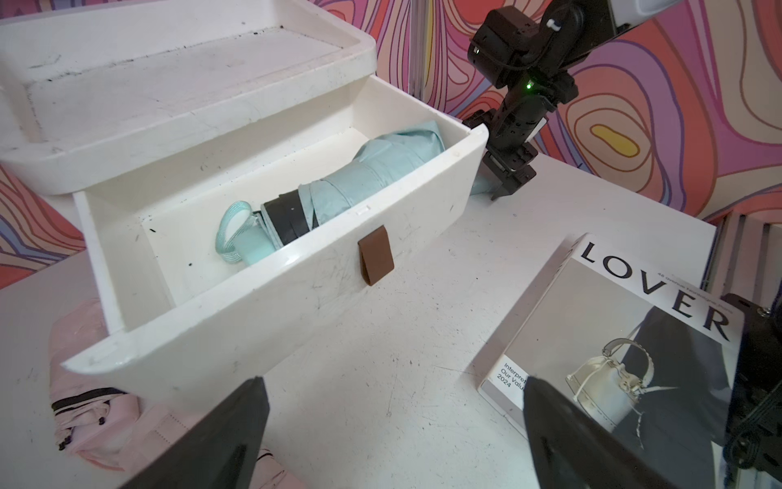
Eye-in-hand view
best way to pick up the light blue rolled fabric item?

Grip it gently around the middle of the roll and lift it straight up so it clears the bin walls.

How much should the end effector move right or left, up or down, and forward or back to get to the point at [97, 406]?

Left by 286 mm, down by 165 mm, forward by 105 mm.

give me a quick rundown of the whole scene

A white bin with its lid tilted open sits on a white table, with a light blue folded umbrella inside. Pink folded fabric lies to the left and a thick book-like item titled LOVER is on the right. Another robot gripper is near the bin's far end, in front of a colorful swirly backdrop.

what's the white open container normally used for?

storing and organizing small items

In the gripper's camera frame: up or down to point at the point at [367, 177]?

Up.

